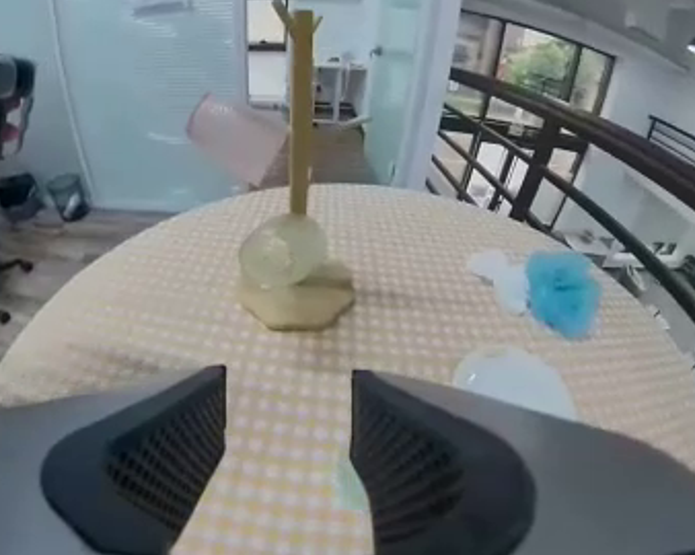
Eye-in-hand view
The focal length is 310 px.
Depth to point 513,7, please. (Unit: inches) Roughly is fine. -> 127in
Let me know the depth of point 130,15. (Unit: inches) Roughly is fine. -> 38in
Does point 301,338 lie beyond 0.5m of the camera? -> No
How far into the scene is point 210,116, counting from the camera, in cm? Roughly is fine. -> 26cm
